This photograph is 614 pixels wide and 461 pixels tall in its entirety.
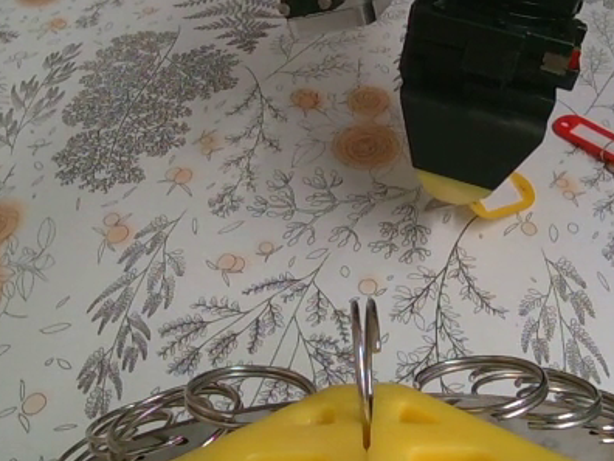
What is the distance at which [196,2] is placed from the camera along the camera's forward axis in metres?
0.456

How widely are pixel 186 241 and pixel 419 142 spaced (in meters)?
0.129

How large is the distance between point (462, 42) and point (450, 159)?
5.1 centimetres

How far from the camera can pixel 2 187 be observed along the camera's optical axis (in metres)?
0.341

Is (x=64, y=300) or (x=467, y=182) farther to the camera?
(x=64, y=300)

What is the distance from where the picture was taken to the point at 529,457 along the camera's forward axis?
68 mm

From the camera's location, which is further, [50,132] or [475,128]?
[50,132]

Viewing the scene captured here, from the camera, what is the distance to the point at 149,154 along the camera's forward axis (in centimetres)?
35.1

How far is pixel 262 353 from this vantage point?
0.875ft

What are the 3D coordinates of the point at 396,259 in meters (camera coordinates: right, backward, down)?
(0.044, -0.294, 0.014)

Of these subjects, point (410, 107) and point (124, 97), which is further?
point (124, 97)

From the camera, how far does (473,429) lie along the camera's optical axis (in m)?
0.075

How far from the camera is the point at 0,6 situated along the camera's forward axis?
18.28 inches

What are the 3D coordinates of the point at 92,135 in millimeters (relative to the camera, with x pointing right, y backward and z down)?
(-126, -364, -56)

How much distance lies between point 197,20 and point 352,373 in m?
0.298

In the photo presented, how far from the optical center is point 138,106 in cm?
38.0

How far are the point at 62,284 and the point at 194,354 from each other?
7.8cm

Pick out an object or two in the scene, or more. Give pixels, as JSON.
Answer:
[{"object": "keyring", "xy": [366, 332]}]
